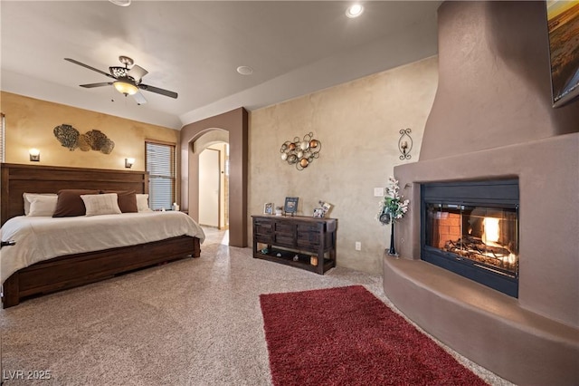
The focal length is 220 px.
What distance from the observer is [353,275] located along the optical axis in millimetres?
3146

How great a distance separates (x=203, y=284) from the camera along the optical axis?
111 inches

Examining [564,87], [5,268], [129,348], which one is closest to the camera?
[564,87]

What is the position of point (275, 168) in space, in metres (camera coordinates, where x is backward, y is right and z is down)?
(-4.31, -0.27, -0.49)

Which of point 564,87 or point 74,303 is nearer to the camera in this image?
point 564,87

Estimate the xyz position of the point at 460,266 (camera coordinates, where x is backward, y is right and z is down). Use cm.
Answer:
(-201, 156, 67)

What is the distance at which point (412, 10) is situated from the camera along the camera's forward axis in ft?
7.55

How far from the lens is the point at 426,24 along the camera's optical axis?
2453mm

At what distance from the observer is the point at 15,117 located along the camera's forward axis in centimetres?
373

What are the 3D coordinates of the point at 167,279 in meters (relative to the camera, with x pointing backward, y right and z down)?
(-2.99, -1.65, 1.17)

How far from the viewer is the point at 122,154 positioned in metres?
4.99

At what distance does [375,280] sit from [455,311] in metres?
1.37

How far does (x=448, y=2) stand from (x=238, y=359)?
3.66m

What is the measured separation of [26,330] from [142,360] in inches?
49.7

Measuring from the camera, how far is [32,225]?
2.52 metres

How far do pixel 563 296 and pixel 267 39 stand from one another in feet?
11.4

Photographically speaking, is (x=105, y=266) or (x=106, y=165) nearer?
(x=105, y=266)

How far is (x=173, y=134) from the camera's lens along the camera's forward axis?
584 centimetres

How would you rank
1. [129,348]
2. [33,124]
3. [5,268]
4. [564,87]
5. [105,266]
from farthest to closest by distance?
[33,124], [105,266], [5,268], [129,348], [564,87]

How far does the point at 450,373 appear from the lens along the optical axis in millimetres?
1398

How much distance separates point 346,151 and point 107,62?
151 inches

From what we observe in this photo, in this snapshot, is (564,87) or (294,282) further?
(294,282)

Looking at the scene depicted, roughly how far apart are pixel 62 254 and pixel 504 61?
4.77m
